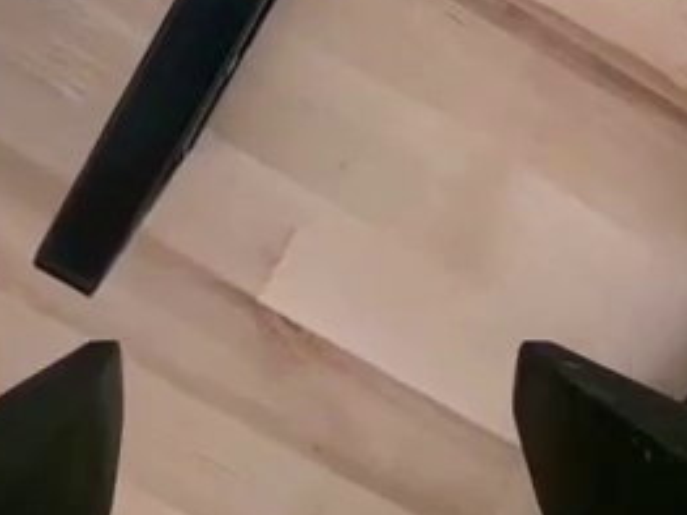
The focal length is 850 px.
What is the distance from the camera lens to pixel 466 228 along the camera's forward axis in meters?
0.324

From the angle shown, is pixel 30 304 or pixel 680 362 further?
pixel 680 362

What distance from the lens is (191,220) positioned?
314 millimetres

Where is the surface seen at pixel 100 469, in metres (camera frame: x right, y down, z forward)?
(-0.027, 0.023, 0.091)

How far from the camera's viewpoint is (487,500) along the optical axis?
0.351 m

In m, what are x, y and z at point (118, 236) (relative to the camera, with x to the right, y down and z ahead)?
(-0.036, -0.003, 0.132)

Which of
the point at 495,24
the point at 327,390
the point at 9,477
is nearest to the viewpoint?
the point at 9,477

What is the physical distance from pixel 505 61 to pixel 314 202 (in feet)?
0.280

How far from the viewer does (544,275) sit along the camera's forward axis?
33.1cm

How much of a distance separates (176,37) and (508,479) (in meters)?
0.271

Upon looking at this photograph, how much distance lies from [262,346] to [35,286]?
0.297ft

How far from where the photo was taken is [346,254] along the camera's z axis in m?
0.322

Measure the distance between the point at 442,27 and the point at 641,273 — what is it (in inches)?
4.74

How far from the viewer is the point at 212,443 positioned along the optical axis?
1.101 ft

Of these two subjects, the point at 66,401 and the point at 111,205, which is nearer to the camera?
the point at 66,401

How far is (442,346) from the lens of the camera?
0.334 meters

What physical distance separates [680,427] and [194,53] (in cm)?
8.3

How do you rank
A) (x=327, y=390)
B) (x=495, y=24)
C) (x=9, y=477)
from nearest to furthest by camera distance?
1. (x=9, y=477)
2. (x=495, y=24)
3. (x=327, y=390)

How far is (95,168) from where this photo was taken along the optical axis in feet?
0.421

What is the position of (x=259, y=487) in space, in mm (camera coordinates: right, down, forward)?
(-34, 92, 342)

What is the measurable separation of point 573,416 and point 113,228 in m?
0.075

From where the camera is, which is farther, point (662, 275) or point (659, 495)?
point (662, 275)

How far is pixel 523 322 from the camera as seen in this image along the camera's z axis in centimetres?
33.5
